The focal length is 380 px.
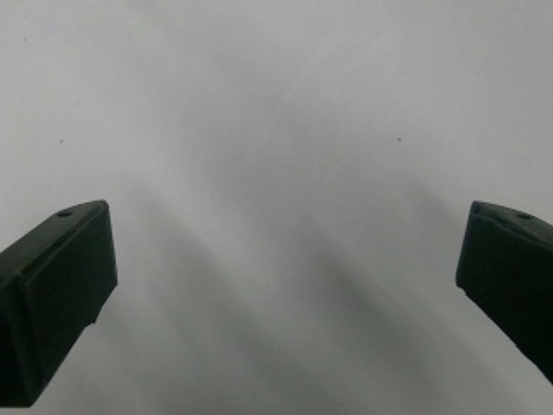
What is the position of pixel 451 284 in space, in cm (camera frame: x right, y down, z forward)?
(6.0, 2.7, 13.3)

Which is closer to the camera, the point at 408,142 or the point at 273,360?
the point at 273,360

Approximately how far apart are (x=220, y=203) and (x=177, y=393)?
0.201 ft

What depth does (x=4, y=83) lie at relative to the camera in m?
0.123

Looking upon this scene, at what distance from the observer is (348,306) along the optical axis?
126mm

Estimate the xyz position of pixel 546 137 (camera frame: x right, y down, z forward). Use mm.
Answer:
(103, -27, 149)

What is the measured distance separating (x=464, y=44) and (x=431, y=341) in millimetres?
114

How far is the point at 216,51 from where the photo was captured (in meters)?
0.137

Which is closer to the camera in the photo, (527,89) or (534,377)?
(534,377)

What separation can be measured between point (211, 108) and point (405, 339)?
103 mm

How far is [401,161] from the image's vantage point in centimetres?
13.9

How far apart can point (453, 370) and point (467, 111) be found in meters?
0.094

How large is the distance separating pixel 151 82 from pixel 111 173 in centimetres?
3.6

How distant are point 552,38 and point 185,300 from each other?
6.95 inches

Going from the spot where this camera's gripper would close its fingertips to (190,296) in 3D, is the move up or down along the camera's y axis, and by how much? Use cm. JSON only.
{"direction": "down", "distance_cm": 2.2}

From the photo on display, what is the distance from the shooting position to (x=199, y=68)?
0.135 meters

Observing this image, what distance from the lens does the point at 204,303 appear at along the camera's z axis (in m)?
0.120

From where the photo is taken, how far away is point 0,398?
0.058 m

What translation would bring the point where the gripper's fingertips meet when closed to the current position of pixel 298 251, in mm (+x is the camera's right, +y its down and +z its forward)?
(5, 8, 15)

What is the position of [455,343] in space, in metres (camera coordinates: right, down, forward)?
(0.060, 0.046, 0.129)

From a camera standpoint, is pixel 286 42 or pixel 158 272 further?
pixel 286 42

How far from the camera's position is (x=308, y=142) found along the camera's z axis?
0.444 feet

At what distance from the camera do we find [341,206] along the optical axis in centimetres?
13.3

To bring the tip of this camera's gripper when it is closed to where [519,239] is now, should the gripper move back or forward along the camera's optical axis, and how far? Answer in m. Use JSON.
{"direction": "back", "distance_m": 0.034}

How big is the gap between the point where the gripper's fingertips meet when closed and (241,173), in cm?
2.9
